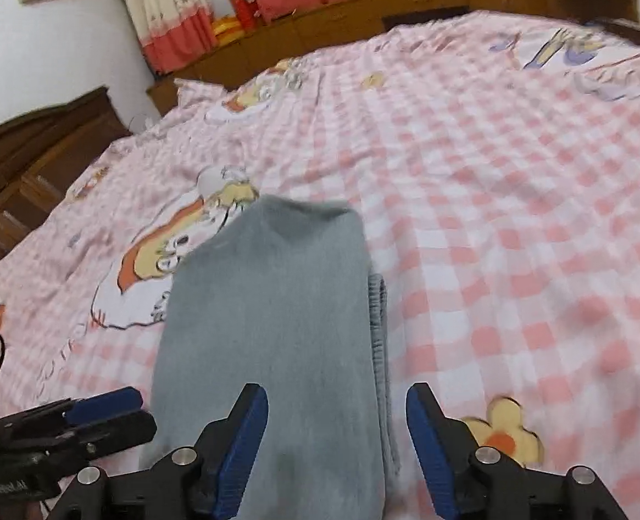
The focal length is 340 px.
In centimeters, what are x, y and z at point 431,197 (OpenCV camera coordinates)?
(8.9, -5.2, 26.1)

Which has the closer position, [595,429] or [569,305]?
[595,429]

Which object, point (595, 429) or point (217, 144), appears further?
point (217, 144)

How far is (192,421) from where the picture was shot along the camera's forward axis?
0.522ft

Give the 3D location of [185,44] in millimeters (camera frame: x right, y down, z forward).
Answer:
(-958, -1555, 1912)

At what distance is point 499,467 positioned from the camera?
0.061 m

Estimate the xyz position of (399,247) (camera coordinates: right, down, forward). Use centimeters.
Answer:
(5.3, -0.9, 22.3)

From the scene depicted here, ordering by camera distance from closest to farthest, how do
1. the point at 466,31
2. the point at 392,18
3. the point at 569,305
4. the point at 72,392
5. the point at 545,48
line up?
the point at 569,305 < the point at 72,392 < the point at 545,48 < the point at 466,31 < the point at 392,18

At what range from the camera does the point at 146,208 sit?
536 millimetres

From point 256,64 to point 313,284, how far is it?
2251 millimetres

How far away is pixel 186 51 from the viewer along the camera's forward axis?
1945 mm

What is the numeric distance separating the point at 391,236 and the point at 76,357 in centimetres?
33.9

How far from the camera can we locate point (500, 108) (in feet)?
1.079

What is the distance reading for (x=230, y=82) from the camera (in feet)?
6.671

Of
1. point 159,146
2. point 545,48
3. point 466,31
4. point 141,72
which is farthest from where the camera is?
point 141,72

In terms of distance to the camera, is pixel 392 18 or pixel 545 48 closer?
pixel 545 48

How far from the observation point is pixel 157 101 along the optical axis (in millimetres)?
2106

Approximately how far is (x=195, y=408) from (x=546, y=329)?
0.197 meters

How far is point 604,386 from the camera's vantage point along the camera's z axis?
0.350 ft

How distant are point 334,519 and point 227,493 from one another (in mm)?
72

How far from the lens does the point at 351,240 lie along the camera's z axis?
0.672 ft

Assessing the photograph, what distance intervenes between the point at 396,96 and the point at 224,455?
0.495 metres

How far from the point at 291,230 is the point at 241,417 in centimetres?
14.5
